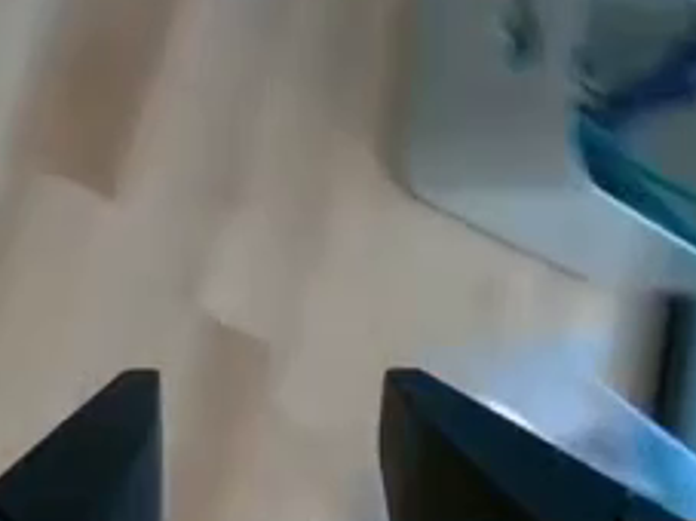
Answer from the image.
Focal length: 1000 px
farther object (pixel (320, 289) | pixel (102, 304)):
pixel (320, 289)
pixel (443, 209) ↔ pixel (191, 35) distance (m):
0.133
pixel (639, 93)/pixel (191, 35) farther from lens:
pixel (639, 93)
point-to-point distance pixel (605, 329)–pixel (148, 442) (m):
0.440
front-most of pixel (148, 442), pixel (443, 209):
pixel (148, 442)
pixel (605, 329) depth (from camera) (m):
0.504
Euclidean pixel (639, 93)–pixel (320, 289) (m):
0.202
